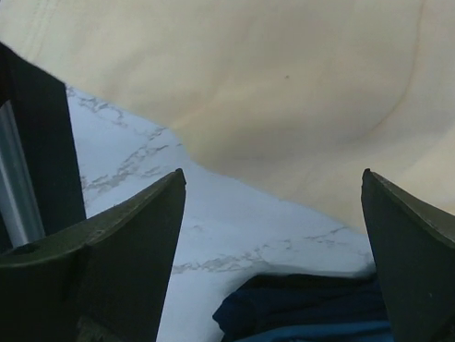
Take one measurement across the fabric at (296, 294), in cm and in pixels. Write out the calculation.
Real span ~ 3.7 cm
Edge pixels: (294, 275), (301, 324)
Span in the image = sqrt((301 - 294)**2 + (324 - 275)**2) = 49 px
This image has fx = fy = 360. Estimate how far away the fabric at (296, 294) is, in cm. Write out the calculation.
Depth = focal length * real span / span in the image = 360 * 3.7 / 49 = 27.2 cm
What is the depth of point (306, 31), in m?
0.17
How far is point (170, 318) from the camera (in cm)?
30.7
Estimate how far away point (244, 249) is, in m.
0.26
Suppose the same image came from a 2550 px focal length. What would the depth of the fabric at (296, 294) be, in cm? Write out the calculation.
Depth = focal length * real span / span in the image = 2550 * 3.7 / 49 = 192.6 cm
